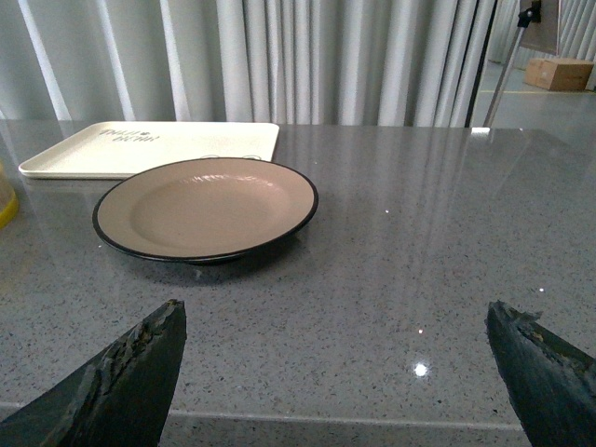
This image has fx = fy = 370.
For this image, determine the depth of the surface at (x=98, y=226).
About 0.330 m
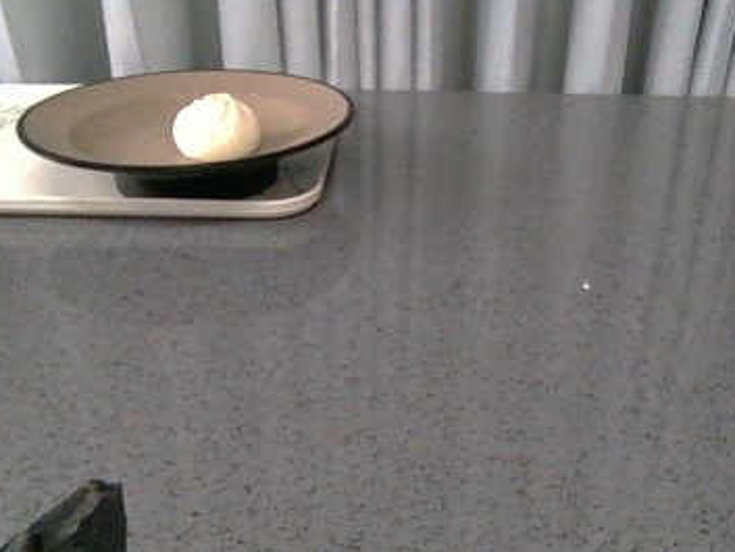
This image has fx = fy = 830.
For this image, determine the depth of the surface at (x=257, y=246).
About 0.498 m
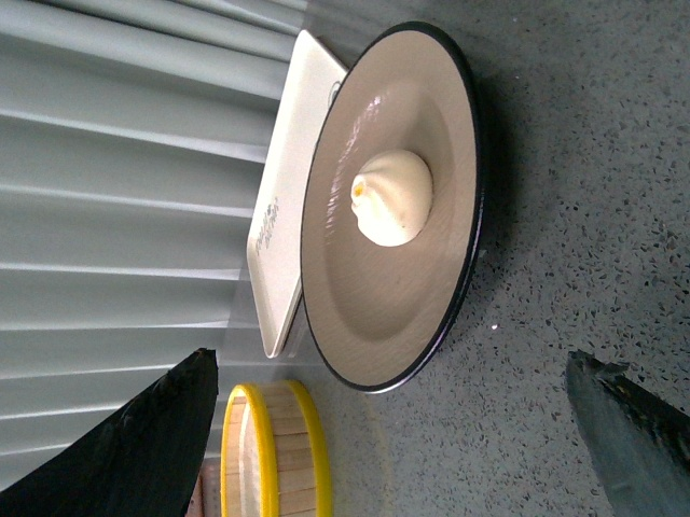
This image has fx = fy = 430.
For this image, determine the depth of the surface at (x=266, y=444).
About 0.393 m
